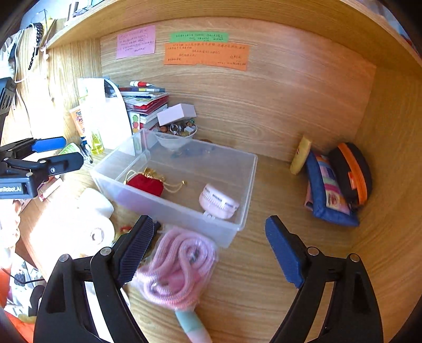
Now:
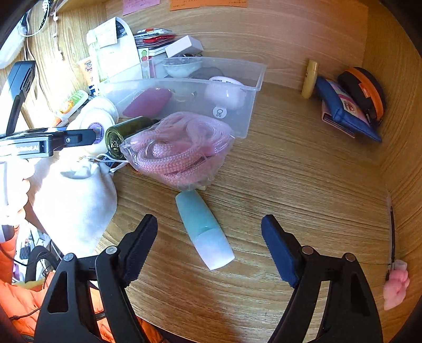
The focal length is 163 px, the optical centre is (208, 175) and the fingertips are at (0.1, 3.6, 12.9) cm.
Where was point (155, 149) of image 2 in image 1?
[157, 289]
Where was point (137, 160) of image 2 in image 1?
[145, 293]
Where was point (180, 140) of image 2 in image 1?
[174, 273]
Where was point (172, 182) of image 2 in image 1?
[171, 307]
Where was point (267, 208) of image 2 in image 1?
[238, 310]
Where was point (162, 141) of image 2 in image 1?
[162, 283]
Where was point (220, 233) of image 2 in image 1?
[205, 331]
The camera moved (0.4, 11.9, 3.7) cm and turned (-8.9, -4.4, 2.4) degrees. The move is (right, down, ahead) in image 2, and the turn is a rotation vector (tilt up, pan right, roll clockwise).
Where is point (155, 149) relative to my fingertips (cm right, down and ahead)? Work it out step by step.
Same point in image 1: (157, 289)
Lens distortion: too large to triangulate
Depth ≈ 12.0 cm
Right of the camera ≈ -4.1 cm
Down from the camera ≈ -2.0 cm
From the fingertips = (right, down, depth) − fingertips = (-4.1, -2.0, 12.0) − (0.1, 3.6, 12.9) = (-4.2, -5.6, -0.9) cm
Between the fingers? no
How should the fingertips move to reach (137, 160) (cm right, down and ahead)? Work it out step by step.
Same point in image 1: (145, 293)
Lens distortion: too large to triangulate
Depth ≈ 11.8 cm
Right of the camera ≈ -5.5 cm
Down from the camera ≈ -1.2 cm
From the fingertips = (right, down, depth) − fingertips = (-5.5, -1.2, 11.8) − (0.1, 3.6, 12.9) = (-5.6, -4.8, -1.1) cm
Between the fingers? no
